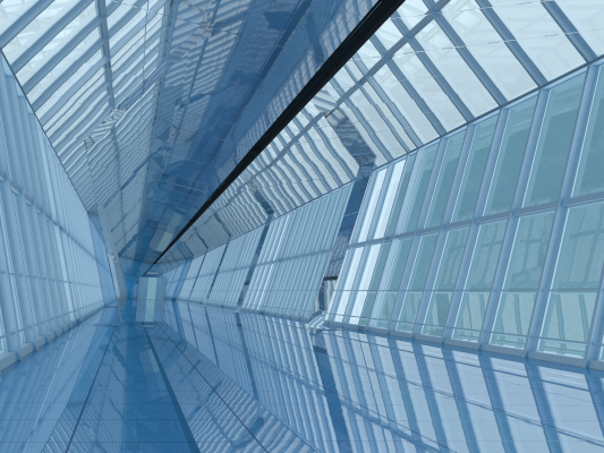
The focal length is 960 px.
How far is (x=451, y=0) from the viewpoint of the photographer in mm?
9519

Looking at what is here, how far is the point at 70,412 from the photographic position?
6.97 metres

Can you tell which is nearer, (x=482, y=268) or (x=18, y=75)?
(x=18, y=75)

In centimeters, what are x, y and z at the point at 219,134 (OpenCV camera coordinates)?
(-161, -179, 1897)

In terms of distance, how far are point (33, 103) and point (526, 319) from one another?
1941 cm

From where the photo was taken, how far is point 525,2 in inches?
400

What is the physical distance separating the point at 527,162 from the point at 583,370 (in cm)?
565

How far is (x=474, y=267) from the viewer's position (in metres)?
35.4

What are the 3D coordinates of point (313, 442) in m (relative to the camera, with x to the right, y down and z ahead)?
(0.07, 1.15, 5.86)

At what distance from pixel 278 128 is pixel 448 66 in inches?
206

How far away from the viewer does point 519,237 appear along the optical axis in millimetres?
34852

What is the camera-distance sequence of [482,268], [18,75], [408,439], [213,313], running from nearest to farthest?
1. [408,439]
2. [18,75]
3. [482,268]
4. [213,313]

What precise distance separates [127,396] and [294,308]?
2852 centimetres

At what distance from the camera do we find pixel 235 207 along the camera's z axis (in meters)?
36.8

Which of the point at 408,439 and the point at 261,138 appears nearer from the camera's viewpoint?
the point at 408,439

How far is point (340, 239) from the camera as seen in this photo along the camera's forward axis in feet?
87.1

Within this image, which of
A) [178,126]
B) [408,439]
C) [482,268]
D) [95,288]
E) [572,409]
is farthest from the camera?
[482,268]

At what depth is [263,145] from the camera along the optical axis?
20.2m

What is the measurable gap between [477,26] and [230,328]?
13947 mm

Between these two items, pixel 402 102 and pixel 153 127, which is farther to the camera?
pixel 153 127

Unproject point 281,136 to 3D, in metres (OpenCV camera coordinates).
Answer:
(-0.39, -1.67, 18.25)

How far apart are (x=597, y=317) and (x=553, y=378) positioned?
2.35 m

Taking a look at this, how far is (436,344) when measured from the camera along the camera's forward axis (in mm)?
18199
